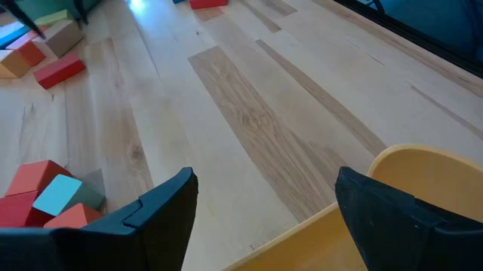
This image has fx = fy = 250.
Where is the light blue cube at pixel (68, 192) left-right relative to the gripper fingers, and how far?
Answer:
For the light blue cube at pixel (68, 192): 15.0 centimetres left.
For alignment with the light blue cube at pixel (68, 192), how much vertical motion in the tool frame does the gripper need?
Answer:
Looks like 5.2 centimetres down.
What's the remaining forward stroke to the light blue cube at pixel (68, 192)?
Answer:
The light blue cube at pixel (68, 192): 6.9 centimetres.
